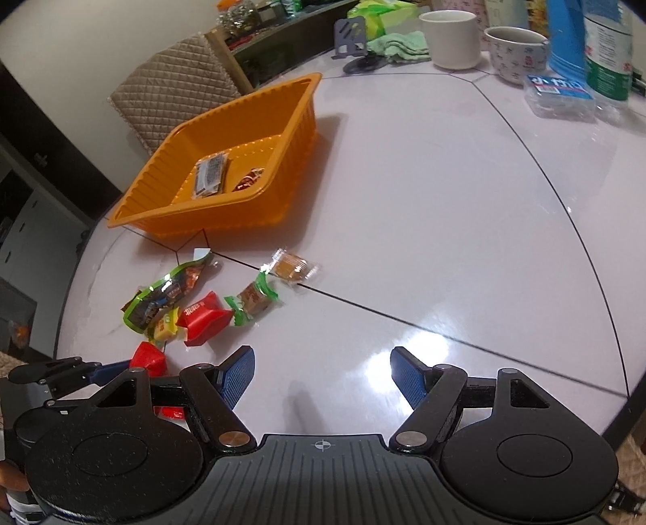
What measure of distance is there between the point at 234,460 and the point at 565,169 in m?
0.316

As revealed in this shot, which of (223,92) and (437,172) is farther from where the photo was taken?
(223,92)

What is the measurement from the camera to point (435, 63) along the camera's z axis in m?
0.343

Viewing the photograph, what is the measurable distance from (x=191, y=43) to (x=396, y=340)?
1.193 m

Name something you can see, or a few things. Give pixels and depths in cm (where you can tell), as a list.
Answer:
- basket (226, 210)
- quilted chair (174, 93): 87.5 cm
- green cloth (399, 46): 36.6 cm
- green-ended candy (254, 301): 23.5 cm
- clear-wrapped cookie (292, 266)

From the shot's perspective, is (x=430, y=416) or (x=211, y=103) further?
(x=211, y=103)

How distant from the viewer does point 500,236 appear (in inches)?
7.81

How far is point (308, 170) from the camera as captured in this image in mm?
318

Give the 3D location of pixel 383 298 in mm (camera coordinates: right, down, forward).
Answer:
(43, 13, 213)

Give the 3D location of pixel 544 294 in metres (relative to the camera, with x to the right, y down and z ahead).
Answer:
(0.151, 0.010, 0.166)

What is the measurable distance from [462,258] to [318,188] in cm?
16.0

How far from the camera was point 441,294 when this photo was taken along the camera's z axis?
197mm

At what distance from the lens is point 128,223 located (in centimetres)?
30.1

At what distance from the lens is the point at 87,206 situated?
236.5 cm

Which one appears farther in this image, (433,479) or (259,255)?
(259,255)

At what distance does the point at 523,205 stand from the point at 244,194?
0.739 ft

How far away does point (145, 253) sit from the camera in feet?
1.222

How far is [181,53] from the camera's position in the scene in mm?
784
